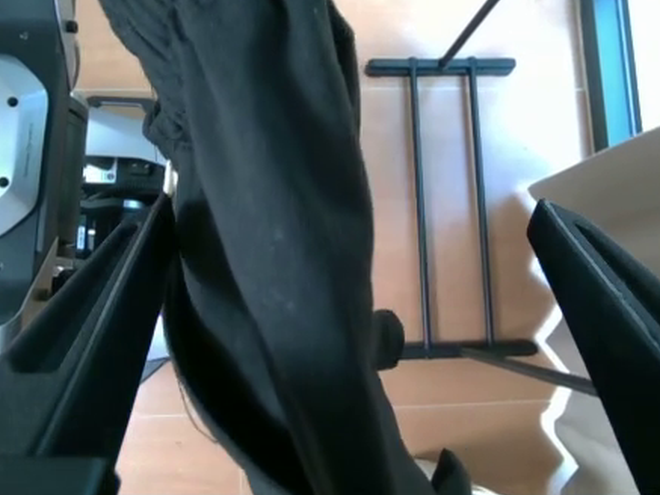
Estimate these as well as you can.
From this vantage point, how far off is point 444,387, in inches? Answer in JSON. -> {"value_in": 49.5}
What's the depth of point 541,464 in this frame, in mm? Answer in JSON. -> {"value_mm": 1264}
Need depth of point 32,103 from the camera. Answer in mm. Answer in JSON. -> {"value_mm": 347}
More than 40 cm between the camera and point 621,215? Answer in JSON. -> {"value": true}
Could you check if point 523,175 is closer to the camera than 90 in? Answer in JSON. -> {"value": true}
